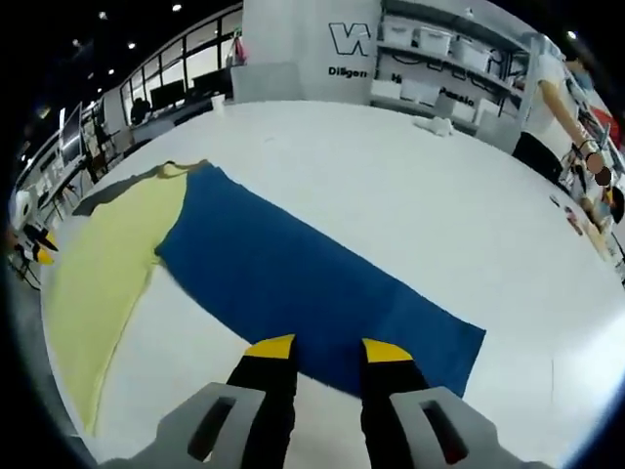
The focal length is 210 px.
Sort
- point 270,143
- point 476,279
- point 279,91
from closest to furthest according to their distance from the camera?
1. point 476,279
2. point 270,143
3. point 279,91

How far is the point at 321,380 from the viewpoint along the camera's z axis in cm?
11.2

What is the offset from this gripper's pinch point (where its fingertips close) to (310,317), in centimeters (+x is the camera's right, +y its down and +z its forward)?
(-2.1, -0.4, 1.4)

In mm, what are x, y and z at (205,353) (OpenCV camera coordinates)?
(-86, 79, 118)

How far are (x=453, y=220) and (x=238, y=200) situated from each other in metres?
0.268

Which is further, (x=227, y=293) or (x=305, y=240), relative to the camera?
(x=305, y=240)

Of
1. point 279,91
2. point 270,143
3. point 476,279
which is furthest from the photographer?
point 279,91

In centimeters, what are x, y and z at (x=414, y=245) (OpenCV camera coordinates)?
(9.1, 0.1, 19.3)

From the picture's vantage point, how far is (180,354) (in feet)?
0.372

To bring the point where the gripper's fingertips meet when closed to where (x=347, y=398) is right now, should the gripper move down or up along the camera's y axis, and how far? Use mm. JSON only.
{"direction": "down", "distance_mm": 42}

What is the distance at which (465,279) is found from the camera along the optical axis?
16.5 cm

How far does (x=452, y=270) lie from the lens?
6.80 inches

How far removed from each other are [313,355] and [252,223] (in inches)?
5.60

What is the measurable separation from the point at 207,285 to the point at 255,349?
94 millimetres

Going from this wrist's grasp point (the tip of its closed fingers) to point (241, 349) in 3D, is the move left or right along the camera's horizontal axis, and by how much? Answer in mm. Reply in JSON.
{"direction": "left", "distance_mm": 69}

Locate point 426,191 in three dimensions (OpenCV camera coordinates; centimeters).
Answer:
(14.7, -7.6, 26.4)

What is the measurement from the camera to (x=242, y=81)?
2.768 ft

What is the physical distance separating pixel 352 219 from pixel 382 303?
100 millimetres

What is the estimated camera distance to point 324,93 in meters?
2.005

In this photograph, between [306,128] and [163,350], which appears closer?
[163,350]

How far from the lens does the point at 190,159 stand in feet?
1.134

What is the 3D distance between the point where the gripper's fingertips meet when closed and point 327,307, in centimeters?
2.3

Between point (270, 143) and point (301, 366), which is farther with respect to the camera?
point (270, 143)

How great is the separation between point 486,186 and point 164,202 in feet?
1.873

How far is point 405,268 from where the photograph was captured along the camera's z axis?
0.174 m

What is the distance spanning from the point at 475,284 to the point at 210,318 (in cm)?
23.9

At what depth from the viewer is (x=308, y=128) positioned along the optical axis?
1.452ft
